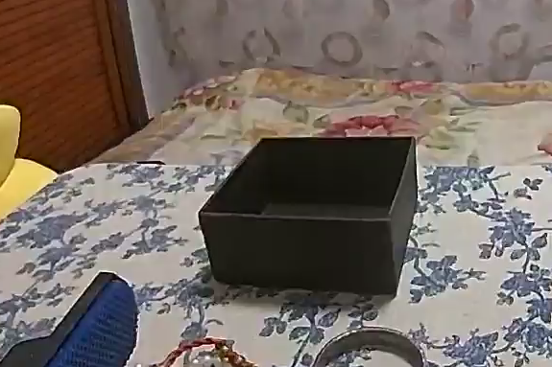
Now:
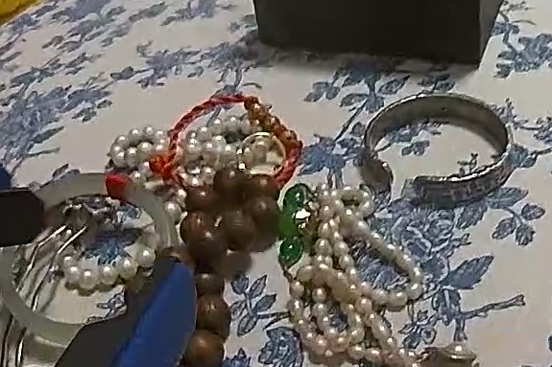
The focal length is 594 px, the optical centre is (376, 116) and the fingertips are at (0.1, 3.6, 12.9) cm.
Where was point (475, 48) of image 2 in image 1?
[391, 281]
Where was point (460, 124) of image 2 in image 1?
[385, 349]
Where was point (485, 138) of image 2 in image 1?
[405, 358]
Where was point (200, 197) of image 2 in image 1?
out of view
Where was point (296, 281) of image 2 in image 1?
out of view
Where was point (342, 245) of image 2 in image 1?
out of view
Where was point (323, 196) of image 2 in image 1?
out of view
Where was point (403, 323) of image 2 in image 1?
out of view
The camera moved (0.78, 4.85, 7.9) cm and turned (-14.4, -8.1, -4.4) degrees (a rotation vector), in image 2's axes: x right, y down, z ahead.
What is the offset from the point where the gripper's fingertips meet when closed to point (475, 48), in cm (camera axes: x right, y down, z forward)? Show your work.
Same point in image 1: (391, 281)
Lens distortion: too large to triangulate
Depth ≈ 29.6 cm
Right of the camera = (x − centre x) × depth / focal length = (475 − 376) × 29.6 / 594 = 4.9 cm
Down from the camera = (y − centre y) × depth / focal length = (48 − 116) × 29.6 / 594 = -3.4 cm
From the fingertips = (right, down, depth) − fingertips = (4.9, -3.4, 29.6) − (0.1, 3.6, 12.9) = (4.8, -7.0, 16.7) cm
Between the fingers? no
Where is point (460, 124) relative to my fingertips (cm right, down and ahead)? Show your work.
Same point in image 1: (385, 349)
Lens distortion: too large to triangulate
Depth ≈ 26.3 cm
Right of the camera = (x − centre x) × depth / focal length = (460 − 376) × 26.3 / 594 = 3.7 cm
Down from the camera = (y − centre y) × depth / focal length = (124 − 116) × 26.3 / 594 = 0.4 cm
From the fingertips = (right, down, depth) − fingertips = (3.7, 0.4, 26.3) − (0.1, 3.6, 12.9) = (3.6, -3.2, 13.4) cm
Between the fingers? no
